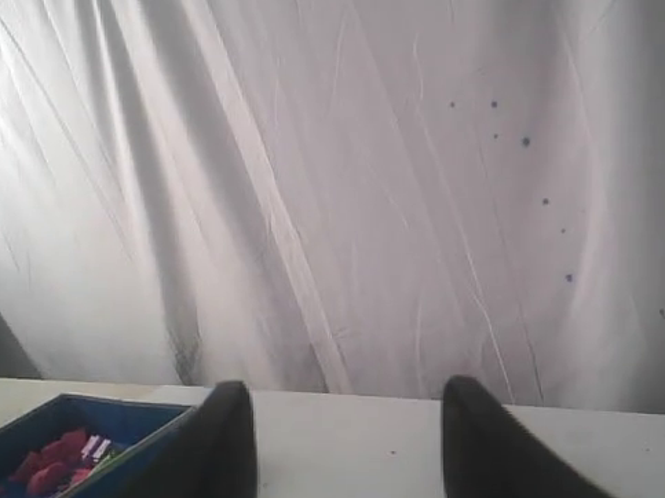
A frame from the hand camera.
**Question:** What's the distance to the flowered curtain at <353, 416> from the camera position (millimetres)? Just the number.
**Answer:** No flowered curtain in this image.

